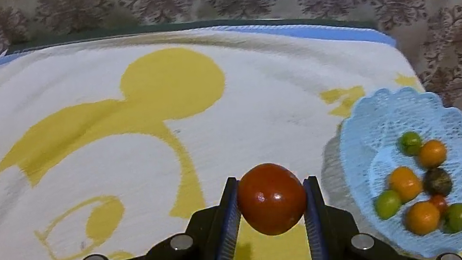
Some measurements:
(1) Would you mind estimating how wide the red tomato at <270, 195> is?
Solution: 2.7cm
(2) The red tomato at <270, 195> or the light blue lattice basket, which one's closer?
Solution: the red tomato
